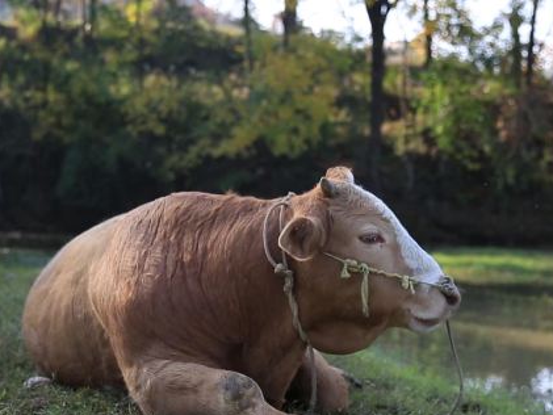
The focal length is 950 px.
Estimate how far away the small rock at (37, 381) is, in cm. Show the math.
Opposite edges: (23, 385), (51, 379)
Real size: about 15.5 cm
Size in the image = sqrt((51 - 23)^2 + (385 - 379)^2) = 29 px
Distance from the camera = focal length * real size / size in the image = 950 * 15.5 / 29 = 507.8 cm
